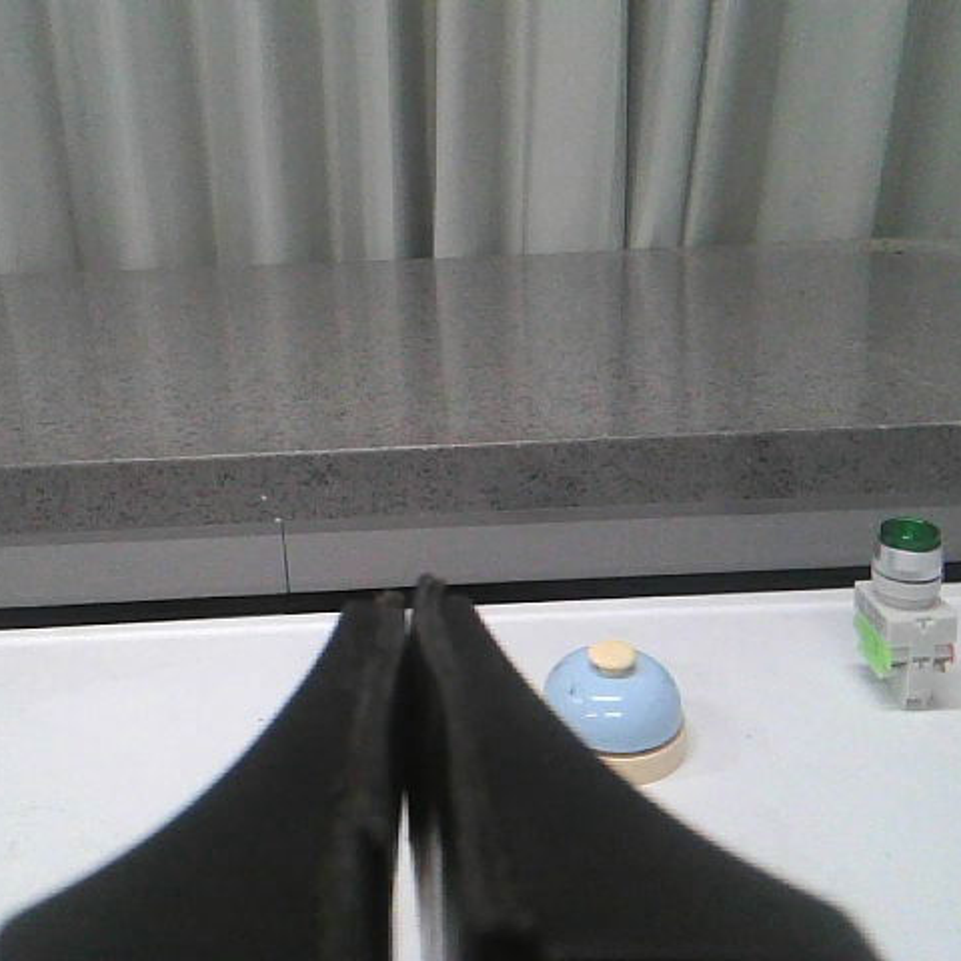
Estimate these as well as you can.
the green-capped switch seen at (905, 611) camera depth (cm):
43.1
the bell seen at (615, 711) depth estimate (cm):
40.2
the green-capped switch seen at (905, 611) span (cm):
8.5
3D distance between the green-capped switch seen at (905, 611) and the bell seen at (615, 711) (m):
0.140
